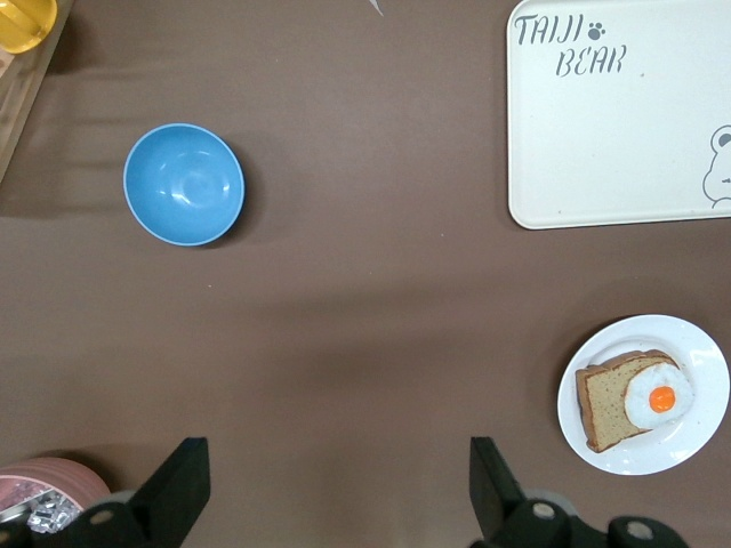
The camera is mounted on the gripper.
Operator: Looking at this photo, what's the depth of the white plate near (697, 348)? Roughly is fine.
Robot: 56 centimetres
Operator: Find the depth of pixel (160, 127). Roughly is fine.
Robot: 48 centimetres
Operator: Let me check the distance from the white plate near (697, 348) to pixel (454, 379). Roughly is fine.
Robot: 31 centimetres
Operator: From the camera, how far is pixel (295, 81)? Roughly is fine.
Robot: 52 centimetres
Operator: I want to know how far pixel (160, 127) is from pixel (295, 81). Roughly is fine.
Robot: 16 centimetres
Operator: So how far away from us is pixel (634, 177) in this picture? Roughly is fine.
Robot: 54 centimetres
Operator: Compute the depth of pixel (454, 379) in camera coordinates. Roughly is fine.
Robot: 58 centimetres
